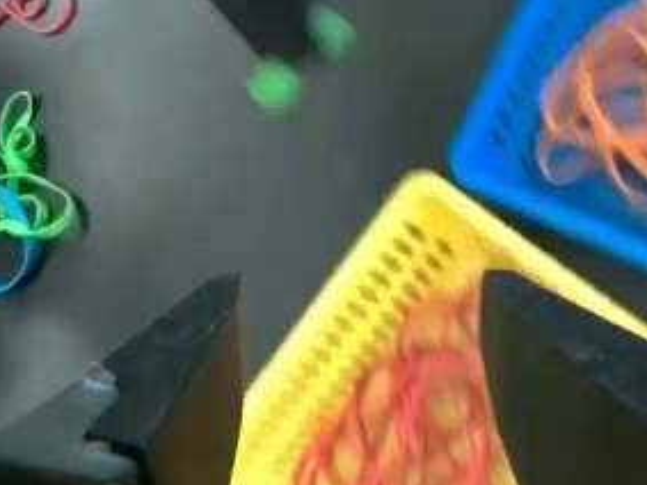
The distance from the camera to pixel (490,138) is 25.2 centimeters.
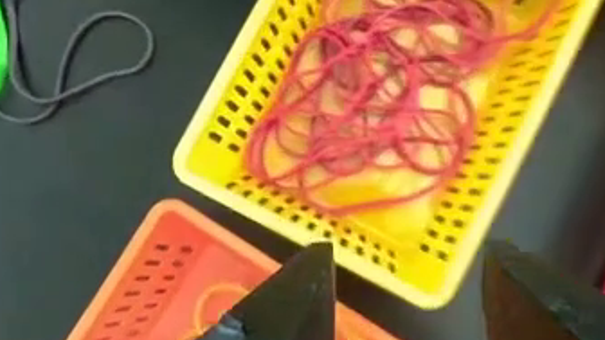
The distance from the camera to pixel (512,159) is 20.9 centimeters.
